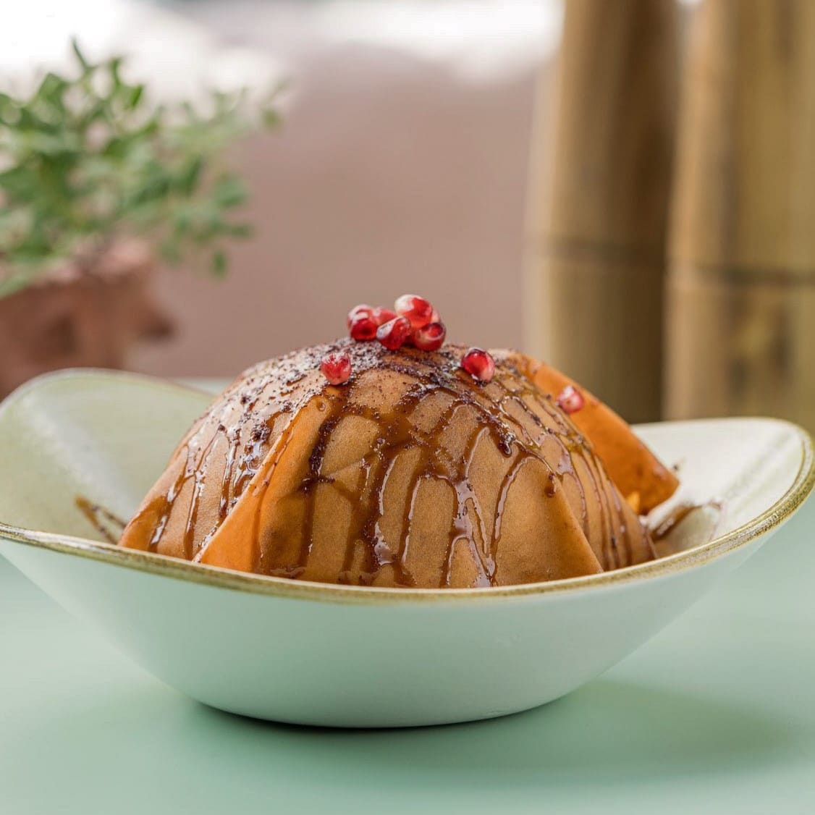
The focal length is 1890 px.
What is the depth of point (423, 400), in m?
0.52
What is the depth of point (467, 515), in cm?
50.5
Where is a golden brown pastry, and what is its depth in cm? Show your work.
Location: (401, 473)
Endpoints: (165, 473), (674, 482)
Size in pixels = sqrt((674 - 165)**2 + (482 - 473)**2) = 509 px
Real size ~ 14.0 cm
Depth = focal length * real size / size in pixels = 1890 * 14.0 / 509 = 52.0 cm
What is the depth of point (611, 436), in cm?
60.7
